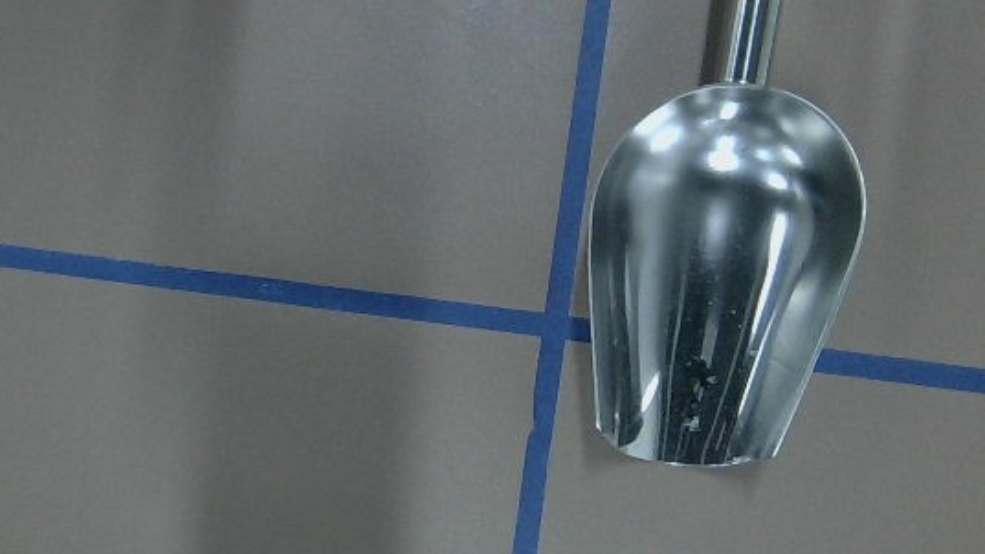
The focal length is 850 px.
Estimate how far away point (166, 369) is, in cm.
36.6
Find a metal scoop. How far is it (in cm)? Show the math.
Position in the image: (723, 292)
Edges: (628, 134), (863, 228)
Size in pixels = √((863 − 628)² + (228 − 134)²) = 253 px
Real size ≈ 9.1 cm
Distance from the camera = focal length × real size / size in pixels = 850 × 9.1 / 253 = 30.6 cm
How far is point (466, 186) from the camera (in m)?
0.358
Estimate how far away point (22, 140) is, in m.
0.372
